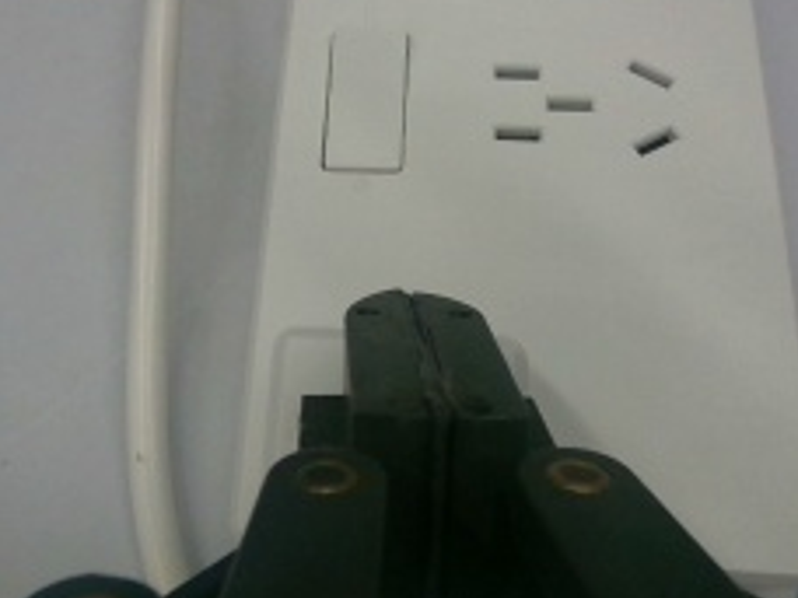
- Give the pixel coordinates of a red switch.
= Can't see any red switch.
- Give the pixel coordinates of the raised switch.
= 365,103
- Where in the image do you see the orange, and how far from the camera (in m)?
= No orange in this image.
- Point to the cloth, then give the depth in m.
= Not found.
